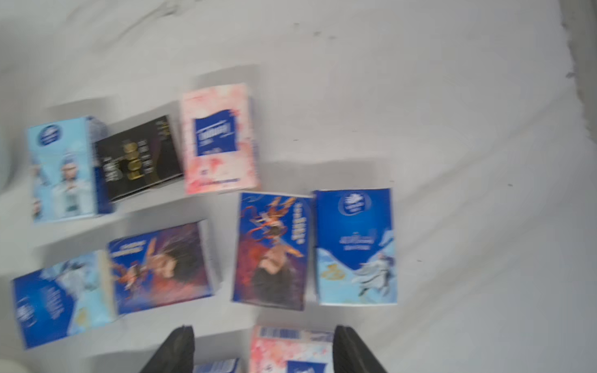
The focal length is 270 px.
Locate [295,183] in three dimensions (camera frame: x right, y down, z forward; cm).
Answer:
(-0.4, -0.3, 21.8)

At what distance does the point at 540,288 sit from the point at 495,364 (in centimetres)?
6.1

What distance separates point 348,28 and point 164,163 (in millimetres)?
177

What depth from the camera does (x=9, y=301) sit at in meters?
0.200

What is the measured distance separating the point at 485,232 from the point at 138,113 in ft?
0.944

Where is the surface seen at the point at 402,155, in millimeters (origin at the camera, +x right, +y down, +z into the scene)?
(79, -22, 223)

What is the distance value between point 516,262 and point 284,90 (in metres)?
0.211

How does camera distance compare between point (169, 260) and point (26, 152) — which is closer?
point (169, 260)

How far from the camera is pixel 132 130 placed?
0.195 metres

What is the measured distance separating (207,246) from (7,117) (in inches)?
8.45

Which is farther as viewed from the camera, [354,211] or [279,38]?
[279,38]

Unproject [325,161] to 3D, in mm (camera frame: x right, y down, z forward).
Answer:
(20, -19, 220)

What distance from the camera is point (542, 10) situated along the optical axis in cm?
23.6

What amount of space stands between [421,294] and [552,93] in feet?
0.567

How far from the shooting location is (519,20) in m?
0.235

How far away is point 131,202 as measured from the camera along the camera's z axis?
0.210m

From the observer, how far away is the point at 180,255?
0.600 feet

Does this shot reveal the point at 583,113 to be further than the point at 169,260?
Yes

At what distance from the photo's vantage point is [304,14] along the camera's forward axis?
227mm

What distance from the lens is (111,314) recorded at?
179mm

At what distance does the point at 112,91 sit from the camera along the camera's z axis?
0.707 feet
